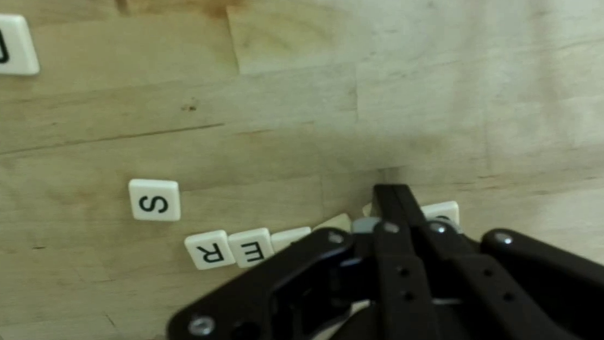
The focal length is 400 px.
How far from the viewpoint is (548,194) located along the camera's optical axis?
0.175 metres

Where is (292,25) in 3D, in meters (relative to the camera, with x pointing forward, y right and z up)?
(0.135, -0.003, 0.049)

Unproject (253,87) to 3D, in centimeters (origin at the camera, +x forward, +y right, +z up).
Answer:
(14.6, -1.7, 3.0)

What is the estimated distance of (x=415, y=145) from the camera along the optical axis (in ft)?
0.526

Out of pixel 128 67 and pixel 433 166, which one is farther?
pixel 433 166

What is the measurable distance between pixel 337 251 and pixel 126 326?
0.509 ft

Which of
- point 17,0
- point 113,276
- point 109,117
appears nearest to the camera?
point 17,0

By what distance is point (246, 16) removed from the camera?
0.133 metres

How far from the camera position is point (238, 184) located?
0.553 feet

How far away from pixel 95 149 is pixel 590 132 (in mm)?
198

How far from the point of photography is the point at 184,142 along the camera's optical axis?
0.157 m

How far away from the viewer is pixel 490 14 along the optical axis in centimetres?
13.4

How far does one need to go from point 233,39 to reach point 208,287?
124mm

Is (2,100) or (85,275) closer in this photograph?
(2,100)

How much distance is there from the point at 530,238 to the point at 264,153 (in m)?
0.098

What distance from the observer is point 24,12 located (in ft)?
0.429

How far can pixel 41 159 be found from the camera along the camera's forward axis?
0.523 ft

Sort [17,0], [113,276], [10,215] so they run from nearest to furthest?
[17,0] < [10,215] < [113,276]

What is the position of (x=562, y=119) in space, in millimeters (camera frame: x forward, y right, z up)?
(156, 104, 20)

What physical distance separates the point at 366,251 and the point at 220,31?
0.285ft

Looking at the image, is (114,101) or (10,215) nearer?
(114,101)

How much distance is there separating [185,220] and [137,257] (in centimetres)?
3.3

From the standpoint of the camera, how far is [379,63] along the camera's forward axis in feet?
0.466
